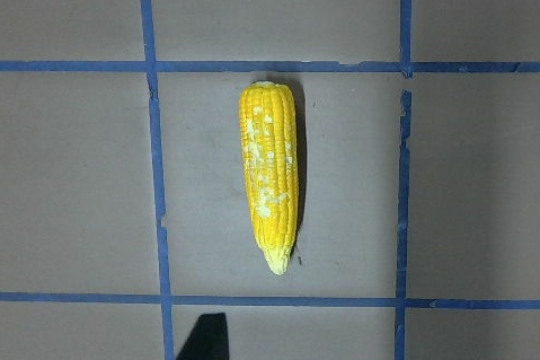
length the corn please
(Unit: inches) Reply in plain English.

Based on the photo, the length of the corn is estimated at 7.4 inches.

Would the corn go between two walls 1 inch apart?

nope

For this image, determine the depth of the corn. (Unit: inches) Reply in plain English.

The corn lies at roughly 18.0 inches from the camera.

